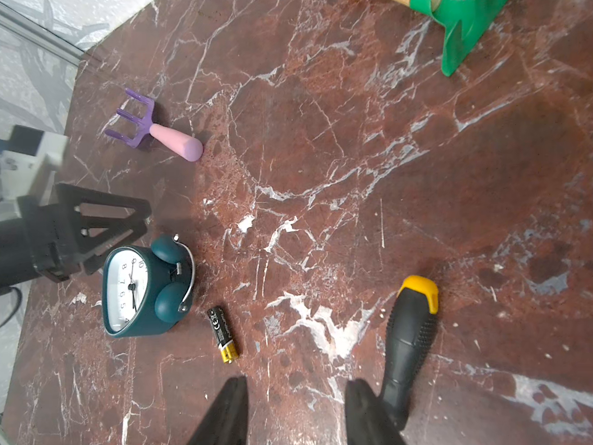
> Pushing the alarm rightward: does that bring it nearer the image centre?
Yes
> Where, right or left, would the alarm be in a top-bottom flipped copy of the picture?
Left
